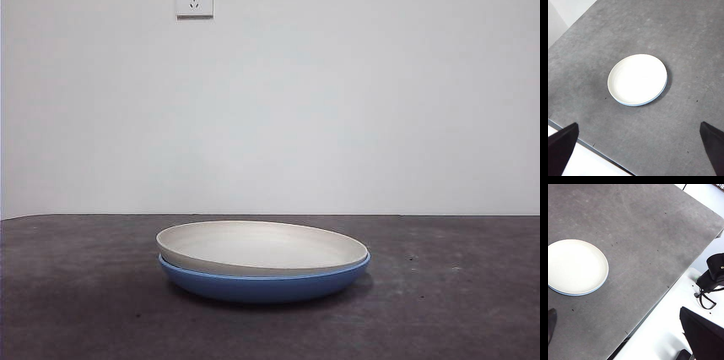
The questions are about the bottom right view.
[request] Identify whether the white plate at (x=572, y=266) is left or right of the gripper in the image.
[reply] left
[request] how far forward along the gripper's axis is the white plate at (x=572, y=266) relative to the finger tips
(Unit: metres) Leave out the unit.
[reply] 0.392
